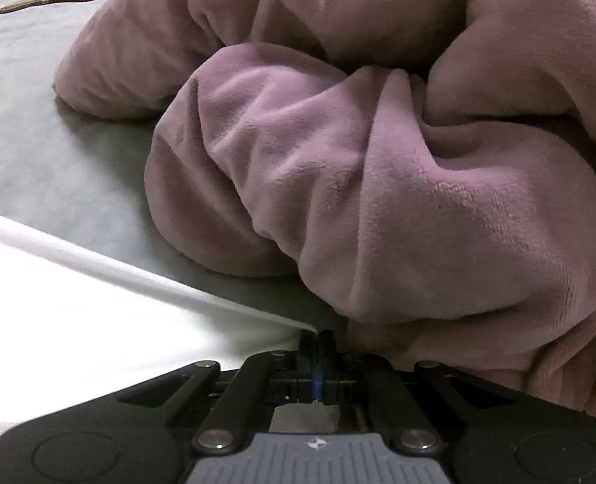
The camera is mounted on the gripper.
(1) Camera-wise, the spot at column 290, row 123 or the bunched pink fleece garment located at column 407, row 144, which is closer?
Solution: The bunched pink fleece garment located at column 407, row 144
(2) How far away from the viewer does the spot at column 370, row 157 sit?
Solution: ~0.086 m
(3) What's the distance from my viewpoint to the white garment located at column 83, row 306?
Solution: ~0.142 m
(4) How far off is the spot at column 70, row 397 from whoever took this picture?
Solution: ~0.111 m
(5) The spot at column 549, row 365 is how far from the camera?
Solution: ~0.085 m
(6) camera to the spot at column 55, row 362 longer than camera to the spot at column 367, row 264? (Y/N)
Solution: Y
(7) Say the depth of the spot at column 126, row 358.
Solution: ~0.134 m
